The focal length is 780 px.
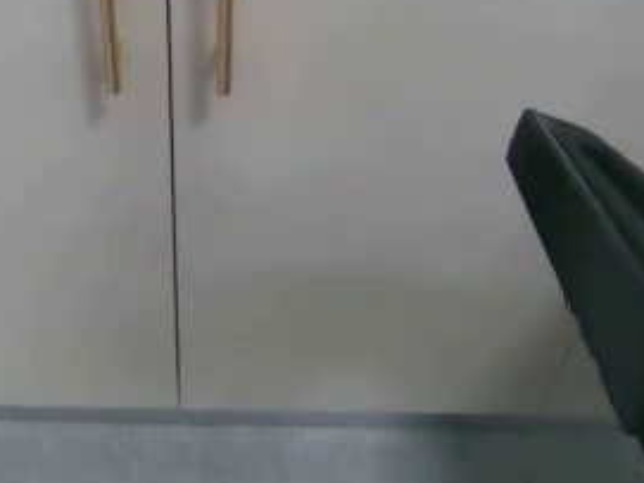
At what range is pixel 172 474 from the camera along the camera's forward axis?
0.936m

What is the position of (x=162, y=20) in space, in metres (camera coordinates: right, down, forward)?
(-0.112, -0.156, 0.532)

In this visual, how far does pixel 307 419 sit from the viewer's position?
1.001 metres

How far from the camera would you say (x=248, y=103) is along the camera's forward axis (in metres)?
0.593

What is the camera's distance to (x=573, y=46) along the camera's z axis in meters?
0.594

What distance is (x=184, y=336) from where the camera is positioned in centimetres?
78.9

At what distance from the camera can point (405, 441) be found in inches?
40.01

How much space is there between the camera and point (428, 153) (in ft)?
2.137

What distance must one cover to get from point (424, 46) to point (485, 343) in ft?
1.224

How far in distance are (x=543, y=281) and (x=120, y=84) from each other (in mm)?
447

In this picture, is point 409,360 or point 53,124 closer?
point 53,124

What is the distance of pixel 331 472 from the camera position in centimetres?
97.3

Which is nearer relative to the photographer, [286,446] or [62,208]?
[62,208]

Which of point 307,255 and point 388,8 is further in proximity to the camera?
point 307,255

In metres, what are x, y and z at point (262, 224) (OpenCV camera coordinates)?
(-0.054, -0.015, 0.688)

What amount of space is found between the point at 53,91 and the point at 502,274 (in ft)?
1.454

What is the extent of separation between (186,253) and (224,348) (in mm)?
146

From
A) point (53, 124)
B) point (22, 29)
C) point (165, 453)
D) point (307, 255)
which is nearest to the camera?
point (22, 29)

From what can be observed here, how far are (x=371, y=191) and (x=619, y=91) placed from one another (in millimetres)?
199

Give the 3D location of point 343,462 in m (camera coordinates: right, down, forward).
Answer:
(0.020, 0.265, 0.982)

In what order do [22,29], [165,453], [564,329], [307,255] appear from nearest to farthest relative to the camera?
[22,29]
[307,255]
[564,329]
[165,453]

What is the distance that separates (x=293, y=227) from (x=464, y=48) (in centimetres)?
21.2

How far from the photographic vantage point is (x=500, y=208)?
70.5cm
